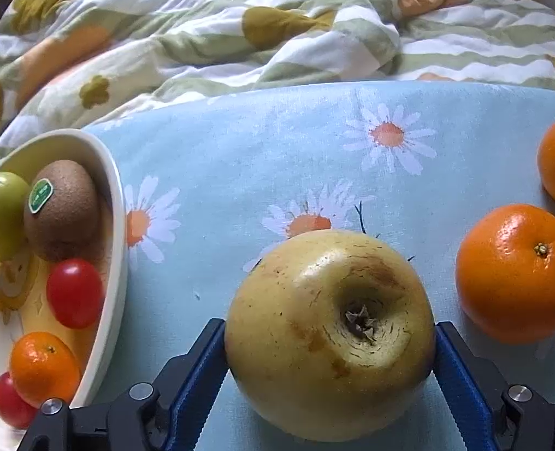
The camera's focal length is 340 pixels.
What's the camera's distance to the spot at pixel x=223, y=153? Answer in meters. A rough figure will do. approx. 0.19 m
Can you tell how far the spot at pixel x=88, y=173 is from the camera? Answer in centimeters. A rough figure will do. approx. 17 cm
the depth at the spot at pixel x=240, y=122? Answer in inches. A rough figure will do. approx. 8 in
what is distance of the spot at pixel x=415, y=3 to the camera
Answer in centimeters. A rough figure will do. approx. 54 cm
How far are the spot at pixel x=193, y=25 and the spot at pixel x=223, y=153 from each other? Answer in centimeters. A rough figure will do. approx. 52 cm
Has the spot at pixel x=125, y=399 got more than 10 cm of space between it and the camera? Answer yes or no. no
